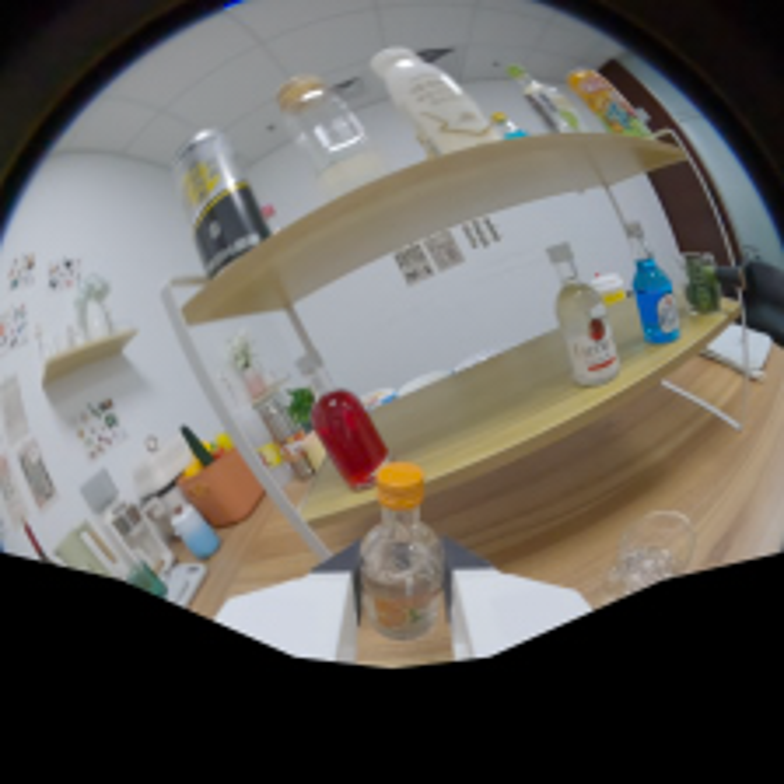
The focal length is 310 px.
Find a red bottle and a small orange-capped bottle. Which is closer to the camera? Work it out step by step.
Red bottle: at (348, 432), depth ≈ 19.5 cm
Small orange-capped bottle: at (400, 561), depth ≈ 9.6 cm
Comparison: 9.6 < 19.5
Closer to the camera: small orange-capped bottle
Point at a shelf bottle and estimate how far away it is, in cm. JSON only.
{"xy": [586, 330], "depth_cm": 16.5}
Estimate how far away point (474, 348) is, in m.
2.00
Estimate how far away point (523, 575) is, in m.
0.23
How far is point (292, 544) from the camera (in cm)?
45.1
